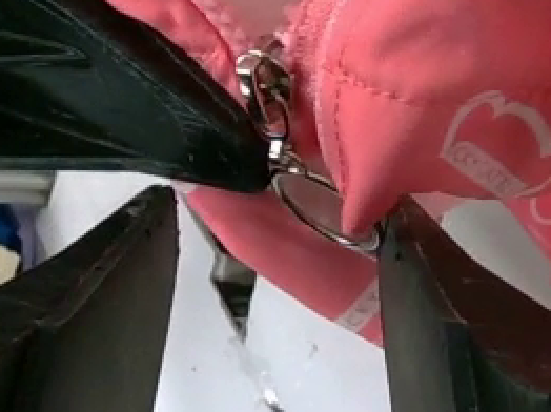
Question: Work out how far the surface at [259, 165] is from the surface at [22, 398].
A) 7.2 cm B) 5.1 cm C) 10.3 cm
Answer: A

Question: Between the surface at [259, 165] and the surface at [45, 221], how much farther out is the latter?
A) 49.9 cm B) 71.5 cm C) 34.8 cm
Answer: B

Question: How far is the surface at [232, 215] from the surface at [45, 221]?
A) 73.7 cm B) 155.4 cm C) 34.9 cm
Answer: A

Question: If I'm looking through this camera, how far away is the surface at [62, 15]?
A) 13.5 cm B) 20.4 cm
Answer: A

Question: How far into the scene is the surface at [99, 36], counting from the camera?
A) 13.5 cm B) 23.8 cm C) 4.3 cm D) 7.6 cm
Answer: A

